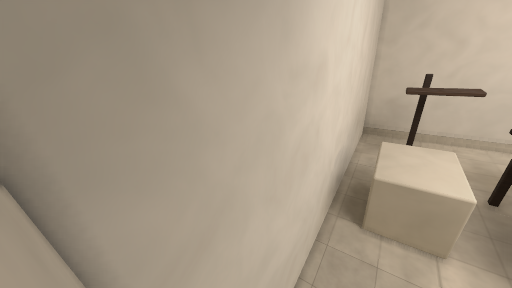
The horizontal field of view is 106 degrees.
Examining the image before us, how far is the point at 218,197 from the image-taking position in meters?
0.485

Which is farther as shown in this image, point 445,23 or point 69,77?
point 445,23

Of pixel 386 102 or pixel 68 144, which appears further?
pixel 386 102

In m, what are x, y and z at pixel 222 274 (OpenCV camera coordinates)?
(-0.098, 0.381, 0.564)

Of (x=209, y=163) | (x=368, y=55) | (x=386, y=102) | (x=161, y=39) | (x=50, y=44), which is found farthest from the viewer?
(x=386, y=102)

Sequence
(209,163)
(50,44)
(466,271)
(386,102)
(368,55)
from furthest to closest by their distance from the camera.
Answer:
1. (386,102)
2. (368,55)
3. (466,271)
4. (209,163)
5. (50,44)

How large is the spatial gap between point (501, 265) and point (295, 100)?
192.0 centimetres

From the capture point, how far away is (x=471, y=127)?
2624 millimetres

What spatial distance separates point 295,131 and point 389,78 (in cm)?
293.2

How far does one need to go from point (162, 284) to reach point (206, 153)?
277 mm

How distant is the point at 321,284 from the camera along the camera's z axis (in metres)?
1.317

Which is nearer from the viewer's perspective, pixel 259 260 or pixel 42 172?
pixel 42 172

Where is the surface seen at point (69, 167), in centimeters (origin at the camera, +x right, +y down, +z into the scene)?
(-23.1, 2.9, 23.9)

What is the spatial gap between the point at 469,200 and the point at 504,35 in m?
2.389

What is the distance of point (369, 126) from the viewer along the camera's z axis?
332.9cm

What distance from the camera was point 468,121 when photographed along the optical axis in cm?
261.7

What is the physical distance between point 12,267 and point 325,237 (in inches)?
73.09

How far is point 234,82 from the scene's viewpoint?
0.457m

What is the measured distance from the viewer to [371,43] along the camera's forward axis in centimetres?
230.0

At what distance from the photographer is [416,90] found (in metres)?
1.889

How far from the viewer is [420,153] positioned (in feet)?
5.497

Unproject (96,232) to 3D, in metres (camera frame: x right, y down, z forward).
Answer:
(-0.228, 0.127, 0.276)

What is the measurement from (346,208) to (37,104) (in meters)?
2.144
